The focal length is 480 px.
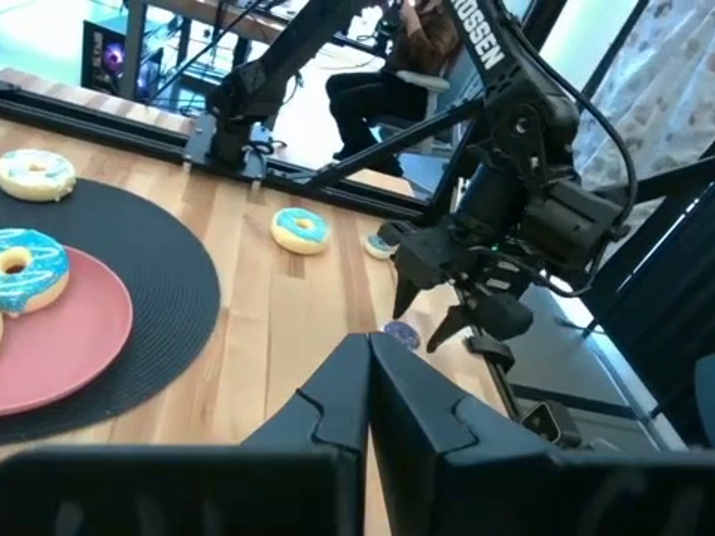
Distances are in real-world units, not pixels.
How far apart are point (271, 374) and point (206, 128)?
1.620ft

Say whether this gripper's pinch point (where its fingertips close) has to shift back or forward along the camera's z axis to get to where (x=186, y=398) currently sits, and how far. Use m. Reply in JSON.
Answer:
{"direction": "forward", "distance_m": 0.304}

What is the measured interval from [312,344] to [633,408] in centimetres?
211.7

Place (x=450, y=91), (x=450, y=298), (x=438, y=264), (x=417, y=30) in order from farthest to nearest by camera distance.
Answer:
(x=450, y=91), (x=417, y=30), (x=450, y=298), (x=438, y=264)

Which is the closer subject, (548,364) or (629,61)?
(548,364)

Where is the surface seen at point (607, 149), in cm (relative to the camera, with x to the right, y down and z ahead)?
(133.3, -63.5, 266.7)

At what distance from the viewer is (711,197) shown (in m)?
2.17

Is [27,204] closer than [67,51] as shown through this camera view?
Yes

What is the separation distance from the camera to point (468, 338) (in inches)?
25.03

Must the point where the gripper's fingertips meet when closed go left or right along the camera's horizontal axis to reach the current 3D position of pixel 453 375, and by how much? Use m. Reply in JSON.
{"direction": "right", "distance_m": 0.108}

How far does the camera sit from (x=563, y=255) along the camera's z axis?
0.44 meters

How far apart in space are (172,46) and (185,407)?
2.89 meters

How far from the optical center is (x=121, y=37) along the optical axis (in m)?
2.16

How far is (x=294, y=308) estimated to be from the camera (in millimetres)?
562

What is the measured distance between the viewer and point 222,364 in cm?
45.8

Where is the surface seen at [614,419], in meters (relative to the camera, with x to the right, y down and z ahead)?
(1.060, 0.627, 2.048)

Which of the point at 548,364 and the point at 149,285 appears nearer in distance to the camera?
the point at 149,285

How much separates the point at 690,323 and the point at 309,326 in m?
2.14

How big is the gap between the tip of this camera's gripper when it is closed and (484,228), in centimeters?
39.6

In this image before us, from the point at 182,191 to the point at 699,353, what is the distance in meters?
2.18

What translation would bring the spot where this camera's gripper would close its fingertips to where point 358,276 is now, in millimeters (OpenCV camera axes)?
(-3, -9, 554)

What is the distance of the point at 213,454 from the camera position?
0.04 meters

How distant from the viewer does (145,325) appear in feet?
1.49

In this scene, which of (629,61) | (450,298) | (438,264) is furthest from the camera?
(629,61)

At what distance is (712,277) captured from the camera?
81.39 inches

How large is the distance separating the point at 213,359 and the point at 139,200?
27.7 centimetres

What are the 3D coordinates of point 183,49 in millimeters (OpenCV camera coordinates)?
(-999, -1254, 2709)
